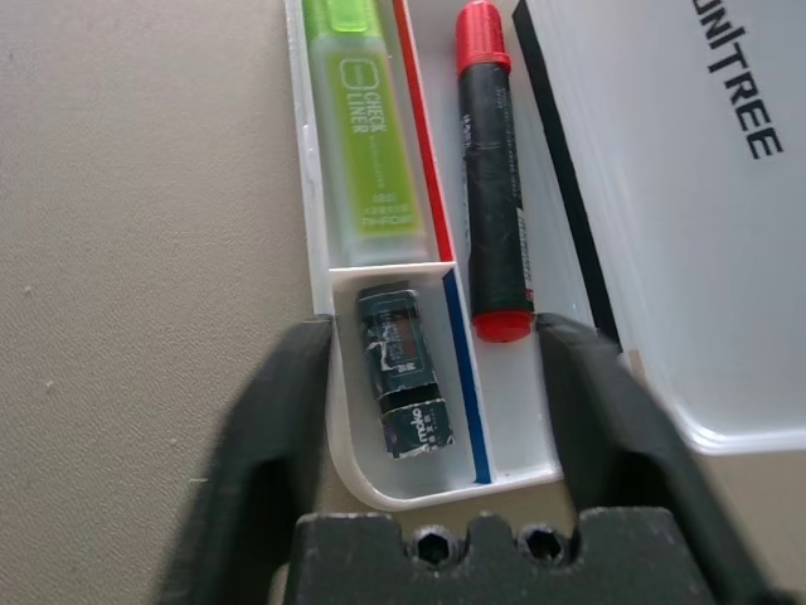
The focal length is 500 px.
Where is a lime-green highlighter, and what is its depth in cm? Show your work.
Position in the image: (370, 194)
Edge pixels: (319, 139), (400, 122)
Size in the image = sqrt((400 - 319)^2 + (139 - 122)^2) = 83 px
Real size ≈ 2.6 cm
Distance from the camera = focal length * real size / size in the image = 500 * 2.6 / 83 = 15.7 cm
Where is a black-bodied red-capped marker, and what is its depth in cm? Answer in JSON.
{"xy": [501, 308], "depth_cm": 14.4}
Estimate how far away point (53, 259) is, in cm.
13.7
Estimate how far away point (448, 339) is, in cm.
15.0
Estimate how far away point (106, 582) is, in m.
0.117
